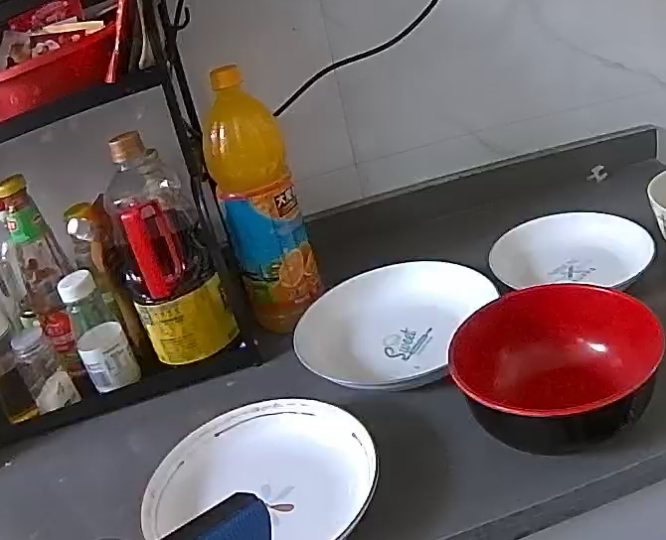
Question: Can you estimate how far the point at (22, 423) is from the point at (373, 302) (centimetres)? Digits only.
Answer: 41.1

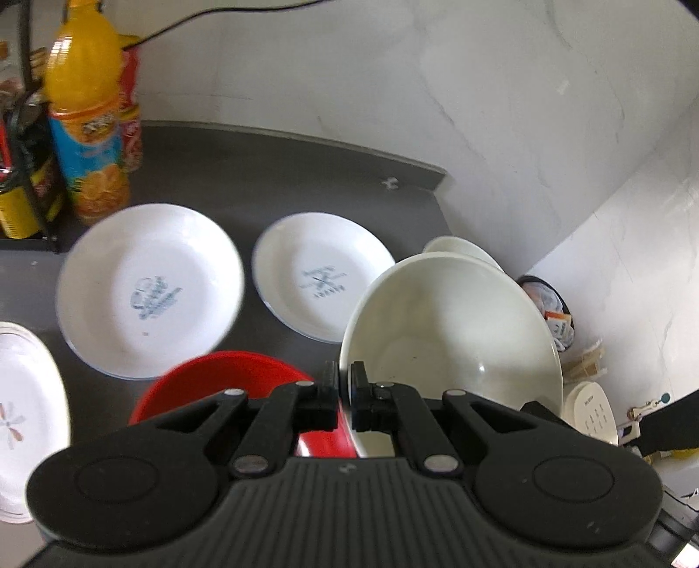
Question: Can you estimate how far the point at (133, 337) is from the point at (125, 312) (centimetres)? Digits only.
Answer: 3.0

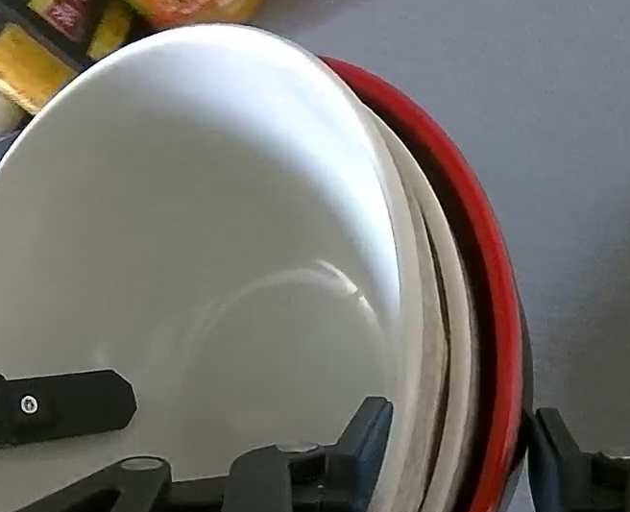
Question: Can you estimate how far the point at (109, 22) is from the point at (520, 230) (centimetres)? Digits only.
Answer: 29.4

